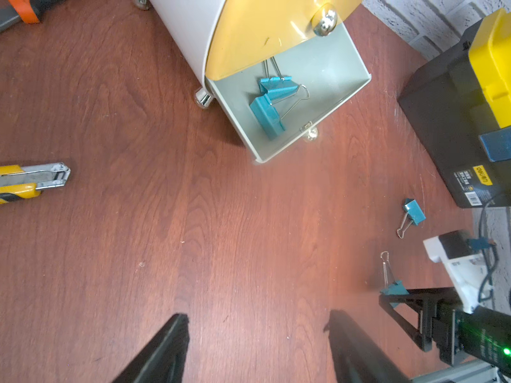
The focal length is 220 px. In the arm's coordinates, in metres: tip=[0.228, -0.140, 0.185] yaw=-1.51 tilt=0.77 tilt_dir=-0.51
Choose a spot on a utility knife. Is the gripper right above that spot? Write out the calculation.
Utility knife: at (9, 185)
Going straight down, the gripper lands at: (191, 265)
Error right in the image: about -0.151 m
Error up in the image: about 0.072 m
Image right, in the arm's axes = (cos(yaw), sin(yaw)) = (cos(-1.51), sin(-1.51)) = (0.061, -0.998)
Image up, in the arm's axes = (-sin(yaw), cos(yaw)) = (0.998, 0.061)
Move = error right * image right + error up * image up = -0.151 * (0.061, -0.998) + 0.072 * (0.998, 0.061) = (0.063, 0.155) m
Goal = tip + move = (0.228, -0.140) + (0.063, 0.155) = (0.291, 0.015) m
Distance to move = sqrt(0.063^2 + 0.155^2) = 0.167 m
Lined up (within 0.02 m)? 0.167 >= 0.02, so no
